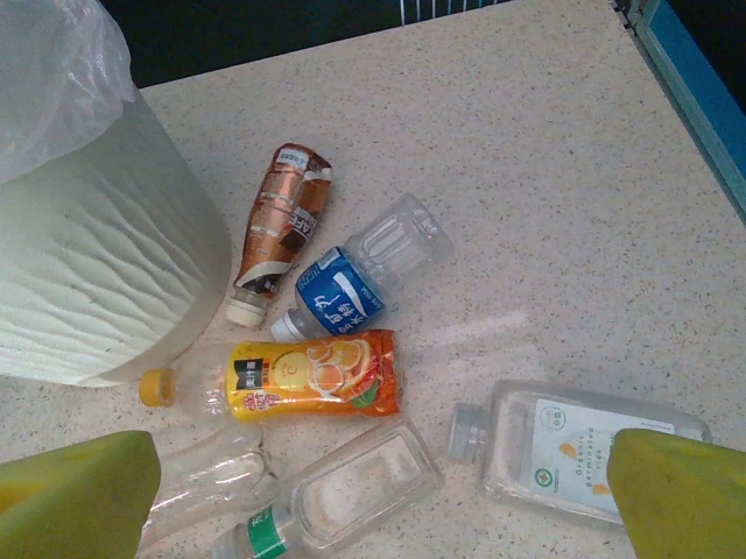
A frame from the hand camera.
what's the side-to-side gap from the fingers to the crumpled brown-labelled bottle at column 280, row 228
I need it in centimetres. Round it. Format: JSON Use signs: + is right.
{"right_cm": -8}
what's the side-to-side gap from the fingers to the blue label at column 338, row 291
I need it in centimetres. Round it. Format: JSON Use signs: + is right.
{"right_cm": -3}
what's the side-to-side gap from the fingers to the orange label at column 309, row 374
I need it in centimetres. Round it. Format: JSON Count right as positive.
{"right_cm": -5}
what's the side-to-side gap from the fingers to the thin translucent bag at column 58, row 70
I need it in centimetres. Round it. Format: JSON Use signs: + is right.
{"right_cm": -13}
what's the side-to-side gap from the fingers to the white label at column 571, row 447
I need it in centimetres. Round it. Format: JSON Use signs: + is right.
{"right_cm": 13}
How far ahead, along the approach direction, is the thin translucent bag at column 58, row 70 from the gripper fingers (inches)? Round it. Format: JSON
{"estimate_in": 5}
